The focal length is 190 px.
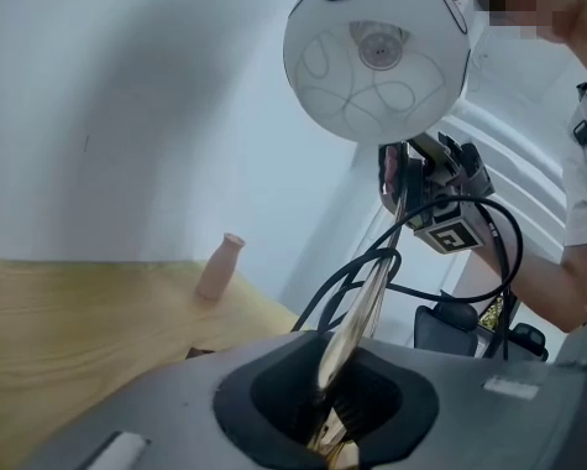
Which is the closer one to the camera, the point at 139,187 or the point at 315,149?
the point at 139,187

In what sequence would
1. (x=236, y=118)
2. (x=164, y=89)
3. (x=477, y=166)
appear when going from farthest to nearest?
(x=236, y=118), (x=164, y=89), (x=477, y=166)

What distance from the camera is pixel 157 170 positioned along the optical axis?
0.266m

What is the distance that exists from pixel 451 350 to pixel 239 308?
1124 mm

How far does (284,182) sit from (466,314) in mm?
1216

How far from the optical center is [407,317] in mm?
1162

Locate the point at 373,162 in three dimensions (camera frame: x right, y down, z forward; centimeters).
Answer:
(65.5, -59.5, 138.1)

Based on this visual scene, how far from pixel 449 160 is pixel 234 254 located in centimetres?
37.0

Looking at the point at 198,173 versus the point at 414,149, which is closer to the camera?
the point at 414,149

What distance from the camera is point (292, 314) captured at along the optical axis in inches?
18.85

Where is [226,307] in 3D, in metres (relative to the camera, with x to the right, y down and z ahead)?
(-0.138, 0.149, 0.365)

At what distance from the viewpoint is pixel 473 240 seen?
0.164 m

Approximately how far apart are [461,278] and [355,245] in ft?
3.014

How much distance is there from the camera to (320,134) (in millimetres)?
688

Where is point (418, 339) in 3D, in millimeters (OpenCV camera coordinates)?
(615, 536, 755)

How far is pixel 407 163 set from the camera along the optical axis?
0.187m

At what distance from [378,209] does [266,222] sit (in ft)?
2.587

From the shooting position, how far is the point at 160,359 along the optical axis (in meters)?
0.188

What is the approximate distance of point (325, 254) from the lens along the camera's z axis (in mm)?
1359

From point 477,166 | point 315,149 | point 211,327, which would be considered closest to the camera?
point 477,166

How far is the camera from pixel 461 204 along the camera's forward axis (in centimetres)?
15.5

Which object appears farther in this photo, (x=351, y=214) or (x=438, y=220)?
(x=351, y=214)

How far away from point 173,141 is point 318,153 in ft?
2.043
